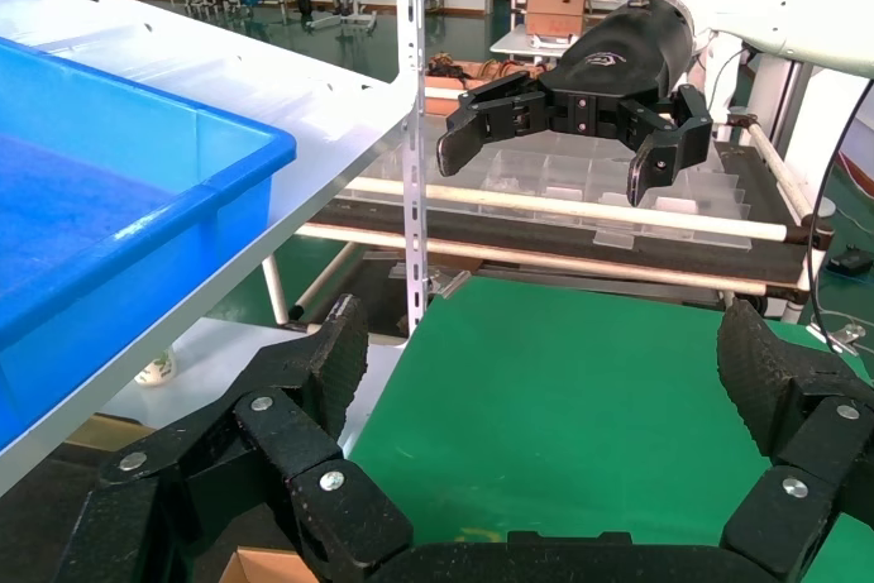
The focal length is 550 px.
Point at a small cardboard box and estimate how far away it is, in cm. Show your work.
Position in the image: (553, 6)
Edges: (526, 13), (583, 14)
Span in the image = sqrt((583 - 526)^2 + (14 - 13)^2) = 57 px
Physical span ≈ 34.6 cm
Depth = focal length * physical span / span in the image = 550 * 34.6 / 57 = 333.9 cm
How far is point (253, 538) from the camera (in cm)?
50.7
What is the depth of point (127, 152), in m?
0.392
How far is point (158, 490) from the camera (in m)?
0.087
